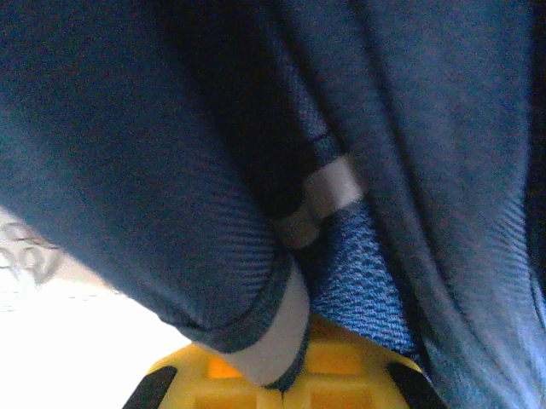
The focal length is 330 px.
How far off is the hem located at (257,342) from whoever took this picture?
58 mm
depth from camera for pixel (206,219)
53 mm
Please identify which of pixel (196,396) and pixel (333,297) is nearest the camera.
pixel (196,396)
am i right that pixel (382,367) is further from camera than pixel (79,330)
no
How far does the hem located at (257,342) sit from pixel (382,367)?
25 mm
